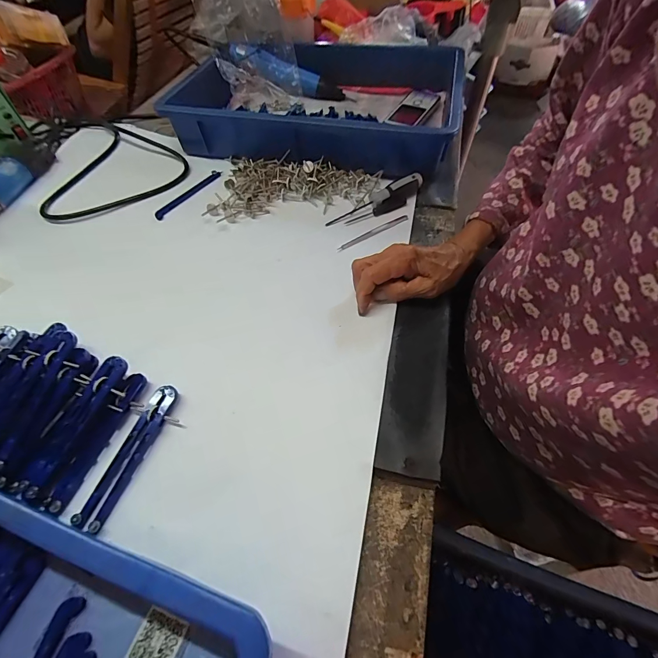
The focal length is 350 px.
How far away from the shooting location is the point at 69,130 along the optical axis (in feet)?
2.080

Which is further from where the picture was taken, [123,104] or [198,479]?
[123,104]

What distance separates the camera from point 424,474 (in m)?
0.272

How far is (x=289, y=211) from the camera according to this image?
1.628 feet

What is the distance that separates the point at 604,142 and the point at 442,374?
19.5 cm

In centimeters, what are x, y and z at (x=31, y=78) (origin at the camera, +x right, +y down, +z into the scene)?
(-69.6, -58.5, 82.9)

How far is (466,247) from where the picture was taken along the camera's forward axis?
1.222 ft

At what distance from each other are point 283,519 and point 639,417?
0.225m

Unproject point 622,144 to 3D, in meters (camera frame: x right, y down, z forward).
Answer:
(0.158, -0.099, 0.190)

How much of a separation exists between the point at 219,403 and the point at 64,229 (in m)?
0.362

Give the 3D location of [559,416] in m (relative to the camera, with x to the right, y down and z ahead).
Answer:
(0.146, 0.055, 0.224)

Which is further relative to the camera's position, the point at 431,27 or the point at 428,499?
the point at 431,27

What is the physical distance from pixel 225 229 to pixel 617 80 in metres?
0.406

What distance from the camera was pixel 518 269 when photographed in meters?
0.306

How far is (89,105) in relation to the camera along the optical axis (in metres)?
1.011

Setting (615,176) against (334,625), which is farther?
(334,625)

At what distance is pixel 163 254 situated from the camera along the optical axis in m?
0.453

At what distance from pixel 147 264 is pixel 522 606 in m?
0.551

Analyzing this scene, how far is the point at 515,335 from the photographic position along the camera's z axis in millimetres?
317

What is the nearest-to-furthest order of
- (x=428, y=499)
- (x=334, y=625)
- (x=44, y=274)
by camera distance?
(x=334, y=625), (x=428, y=499), (x=44, y=274)

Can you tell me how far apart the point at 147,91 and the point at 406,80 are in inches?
48.76

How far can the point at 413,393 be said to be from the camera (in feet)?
1.016

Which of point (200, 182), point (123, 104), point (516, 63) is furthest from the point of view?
point (516, 63)
